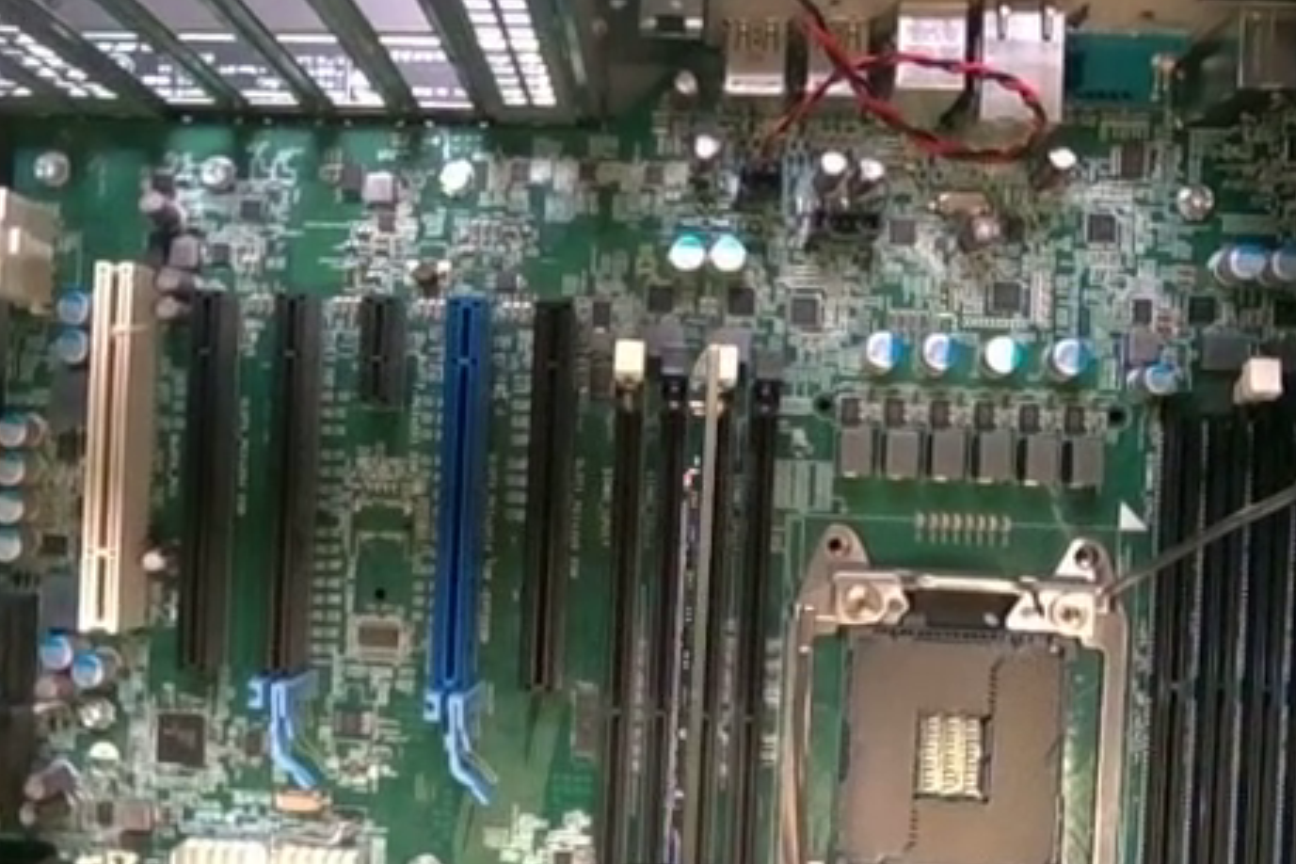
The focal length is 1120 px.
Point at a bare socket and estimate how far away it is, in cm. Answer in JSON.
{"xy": [947, 755], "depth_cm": 25.6}
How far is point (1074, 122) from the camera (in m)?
0.256
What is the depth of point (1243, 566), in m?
0.251
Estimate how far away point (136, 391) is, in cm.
25.9
